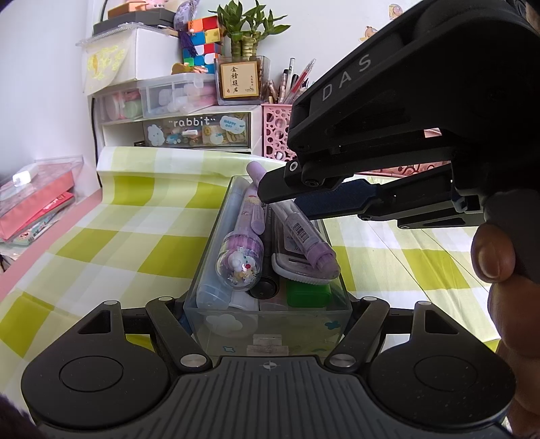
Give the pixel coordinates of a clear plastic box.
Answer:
(216,236)

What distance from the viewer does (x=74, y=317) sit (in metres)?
0.181

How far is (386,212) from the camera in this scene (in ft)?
0.412

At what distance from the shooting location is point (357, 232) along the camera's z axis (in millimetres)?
308

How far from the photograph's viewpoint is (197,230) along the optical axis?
1.023 feet

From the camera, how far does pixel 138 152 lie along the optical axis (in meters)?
0.368

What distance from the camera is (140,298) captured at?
0.697 ft

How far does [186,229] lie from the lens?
312mm

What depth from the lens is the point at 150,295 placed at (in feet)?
0.710

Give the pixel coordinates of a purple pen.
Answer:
(303, 236)
